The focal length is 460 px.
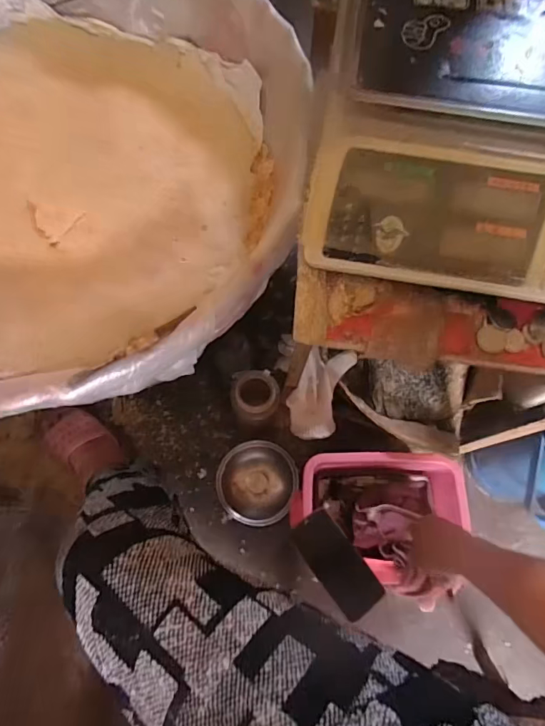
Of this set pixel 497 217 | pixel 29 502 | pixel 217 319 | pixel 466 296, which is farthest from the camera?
pixel 29 502

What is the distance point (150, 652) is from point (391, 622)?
0.614 metres

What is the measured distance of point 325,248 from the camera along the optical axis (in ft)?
1.265

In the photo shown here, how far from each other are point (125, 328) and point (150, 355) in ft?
0.694

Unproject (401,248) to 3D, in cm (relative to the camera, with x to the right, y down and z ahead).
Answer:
(10.6, -9.4, 37.9)

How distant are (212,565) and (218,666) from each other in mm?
88

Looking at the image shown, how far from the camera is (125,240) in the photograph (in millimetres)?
696

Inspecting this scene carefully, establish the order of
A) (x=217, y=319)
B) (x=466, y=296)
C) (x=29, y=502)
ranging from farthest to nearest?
(x=29, y=502), (x=217, y=319), (x=466, y=296)

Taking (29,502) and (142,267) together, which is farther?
(29,502)

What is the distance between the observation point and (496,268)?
1.237 ft

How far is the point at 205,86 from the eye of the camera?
764 millimetres

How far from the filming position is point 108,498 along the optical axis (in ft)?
1.703

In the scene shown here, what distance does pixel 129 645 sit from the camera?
382mm

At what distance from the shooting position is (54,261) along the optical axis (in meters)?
0.678

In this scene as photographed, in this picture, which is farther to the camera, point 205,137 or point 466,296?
point 205,137

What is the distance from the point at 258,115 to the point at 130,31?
12.10 inches

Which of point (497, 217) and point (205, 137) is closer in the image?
point (497, 217)

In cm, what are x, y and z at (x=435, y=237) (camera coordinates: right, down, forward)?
(13.3, -10.2, 37.6)

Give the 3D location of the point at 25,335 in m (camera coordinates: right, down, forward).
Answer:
(-0.349, -0.039, 0.652)

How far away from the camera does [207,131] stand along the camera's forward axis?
738 millimetres

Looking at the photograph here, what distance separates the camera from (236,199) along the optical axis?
0.724 m

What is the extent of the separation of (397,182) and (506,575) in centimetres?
36.1

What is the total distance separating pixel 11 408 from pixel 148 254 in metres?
0.314
